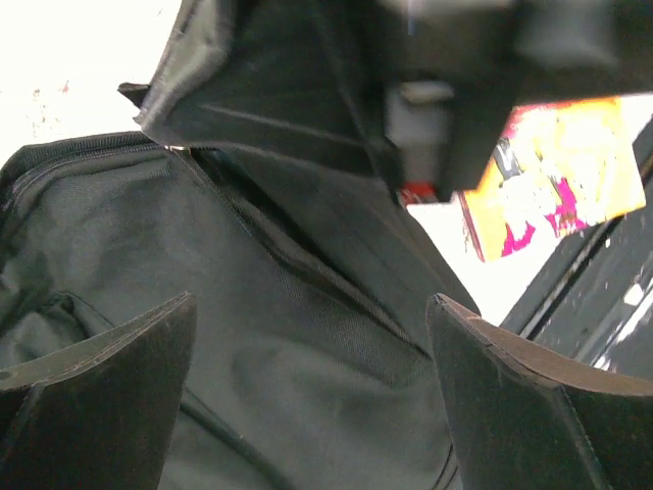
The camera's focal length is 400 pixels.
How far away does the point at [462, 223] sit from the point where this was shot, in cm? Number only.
31
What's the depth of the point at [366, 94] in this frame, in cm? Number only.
7
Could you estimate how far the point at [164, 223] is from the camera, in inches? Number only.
10
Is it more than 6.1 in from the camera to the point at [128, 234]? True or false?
true
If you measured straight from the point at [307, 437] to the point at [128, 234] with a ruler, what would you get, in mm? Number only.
184
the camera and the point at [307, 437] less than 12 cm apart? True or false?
false
